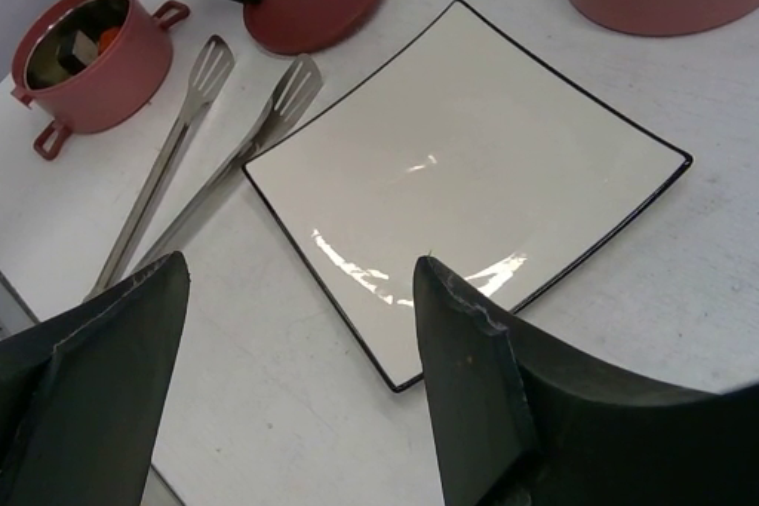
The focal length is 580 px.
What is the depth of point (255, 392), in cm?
37.7
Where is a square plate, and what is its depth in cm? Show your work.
Pixel: (469, 156)
Edge pixels: (322, 285), (576, 86)
Apparent size = √((576 - 322)² + (285 - 86)²) = 323 px
Actual size ≈ 21.2 cm
Depth = focal length × actual size / apparent size = 580 × 21.2 / 323 = 38.1 cm
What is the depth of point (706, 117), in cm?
35.6
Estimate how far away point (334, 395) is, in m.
0.36
